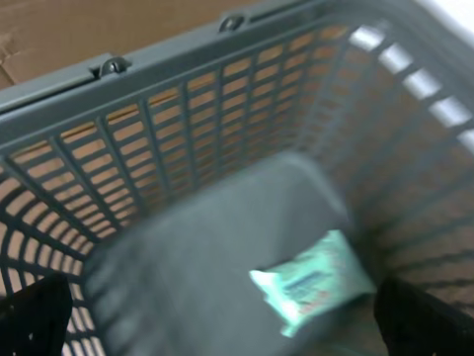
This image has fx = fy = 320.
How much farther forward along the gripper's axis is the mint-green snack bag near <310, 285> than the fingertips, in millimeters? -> Approx. 225 millimeters
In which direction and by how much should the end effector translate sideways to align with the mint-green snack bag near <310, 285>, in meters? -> Right: 0.110 meters
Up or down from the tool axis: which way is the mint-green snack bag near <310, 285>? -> Down
